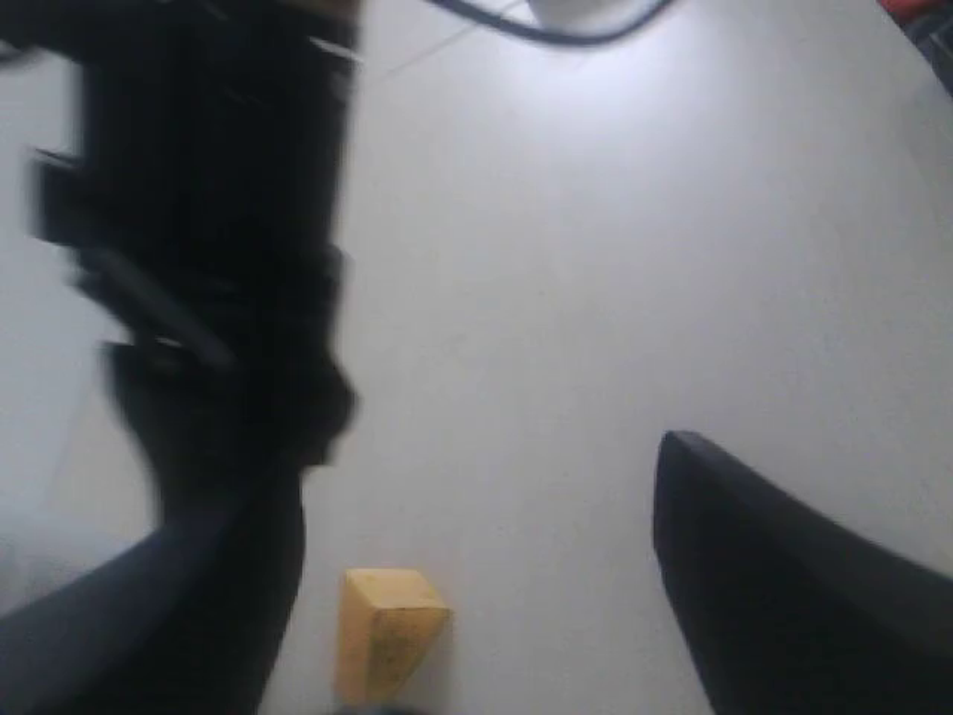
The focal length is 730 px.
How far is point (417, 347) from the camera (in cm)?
50.0
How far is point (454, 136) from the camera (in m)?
0.63
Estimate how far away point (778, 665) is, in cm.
6.9
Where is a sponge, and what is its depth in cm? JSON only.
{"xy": [383, 632], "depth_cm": 34.3}
